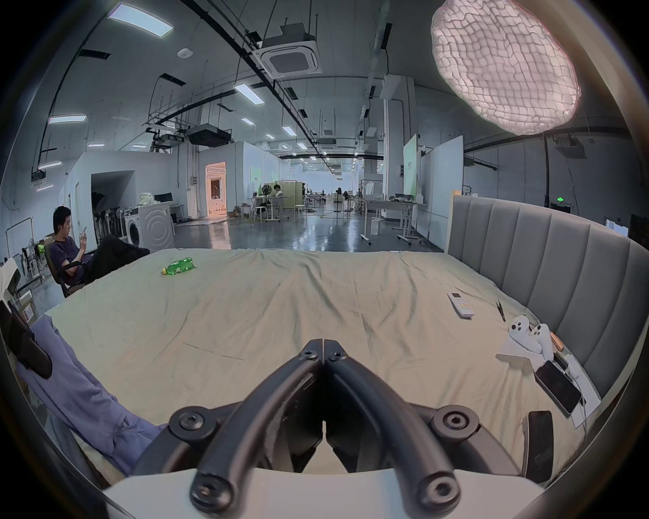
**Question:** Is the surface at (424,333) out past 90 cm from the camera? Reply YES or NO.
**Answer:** NO.

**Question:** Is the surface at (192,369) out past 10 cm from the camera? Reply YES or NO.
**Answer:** YES.

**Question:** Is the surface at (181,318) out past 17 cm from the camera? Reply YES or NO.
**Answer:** YES.

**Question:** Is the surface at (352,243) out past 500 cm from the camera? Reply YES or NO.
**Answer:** NO.

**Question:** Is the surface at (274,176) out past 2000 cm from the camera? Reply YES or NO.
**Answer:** NO.

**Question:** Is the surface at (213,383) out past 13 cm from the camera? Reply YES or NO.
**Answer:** YES.

